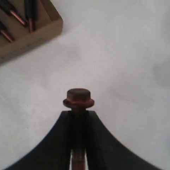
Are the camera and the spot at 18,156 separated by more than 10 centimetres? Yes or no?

yes

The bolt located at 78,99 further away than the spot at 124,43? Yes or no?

no

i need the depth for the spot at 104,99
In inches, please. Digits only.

12.8

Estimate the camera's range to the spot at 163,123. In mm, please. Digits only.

348

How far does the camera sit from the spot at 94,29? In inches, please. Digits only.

12.9

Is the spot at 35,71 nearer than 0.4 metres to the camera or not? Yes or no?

yes

